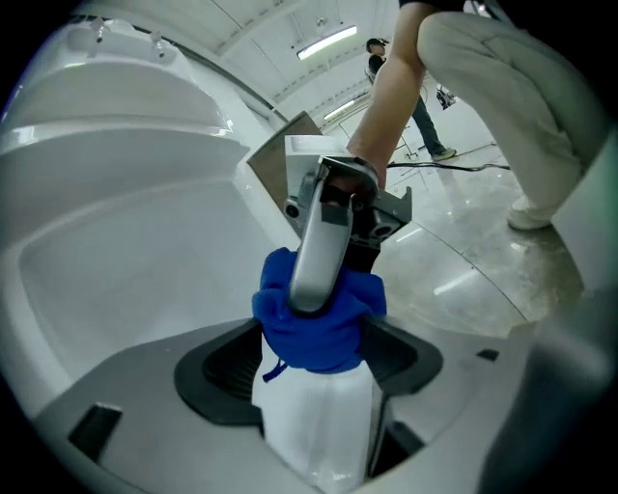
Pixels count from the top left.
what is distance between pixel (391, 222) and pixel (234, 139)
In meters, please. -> 0.210 m
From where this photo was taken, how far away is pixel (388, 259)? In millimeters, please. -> 437 mm
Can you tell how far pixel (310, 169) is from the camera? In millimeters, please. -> 133 mm
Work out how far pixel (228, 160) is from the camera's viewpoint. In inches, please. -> 6.7 in
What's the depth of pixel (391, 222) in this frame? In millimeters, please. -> 131 mm
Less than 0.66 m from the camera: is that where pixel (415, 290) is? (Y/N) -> Y
